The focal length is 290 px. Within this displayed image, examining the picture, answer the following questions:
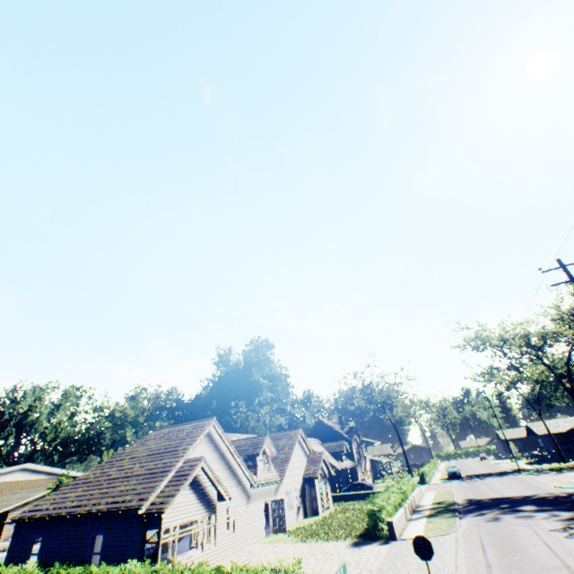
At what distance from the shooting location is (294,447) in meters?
29.3

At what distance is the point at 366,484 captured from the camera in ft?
126

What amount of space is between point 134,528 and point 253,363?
207ft

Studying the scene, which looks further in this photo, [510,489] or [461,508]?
[510,489]

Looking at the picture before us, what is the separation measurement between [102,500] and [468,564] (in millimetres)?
17986

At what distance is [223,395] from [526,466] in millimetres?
60599

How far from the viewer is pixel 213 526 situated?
54.3ft

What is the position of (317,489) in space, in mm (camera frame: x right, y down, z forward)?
(3184, 20810, 29531)

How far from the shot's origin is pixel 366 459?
53562 mm

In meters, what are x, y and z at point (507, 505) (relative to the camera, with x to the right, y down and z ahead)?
(17.09, 16.95, 22.28)

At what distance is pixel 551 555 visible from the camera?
39.7 ft

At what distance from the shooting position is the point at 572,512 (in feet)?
59.2

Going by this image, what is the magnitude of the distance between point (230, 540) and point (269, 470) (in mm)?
7044

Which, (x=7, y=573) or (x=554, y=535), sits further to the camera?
(x=554, y=535)

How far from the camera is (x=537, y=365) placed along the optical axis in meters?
53.5

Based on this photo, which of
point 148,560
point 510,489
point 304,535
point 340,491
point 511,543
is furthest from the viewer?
point 340,491

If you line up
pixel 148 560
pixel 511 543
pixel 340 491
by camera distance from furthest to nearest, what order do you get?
pixel 340 491 → pixel 511 543 → pixel 148 560

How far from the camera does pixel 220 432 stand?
66.9 ft

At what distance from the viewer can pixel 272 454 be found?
1031 inches

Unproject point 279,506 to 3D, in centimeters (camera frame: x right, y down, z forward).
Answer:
(-62, 1792, 2345)

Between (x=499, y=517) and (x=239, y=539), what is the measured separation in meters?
17.3

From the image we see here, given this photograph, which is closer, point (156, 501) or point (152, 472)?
point (156, 501)

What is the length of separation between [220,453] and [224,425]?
5189 cm
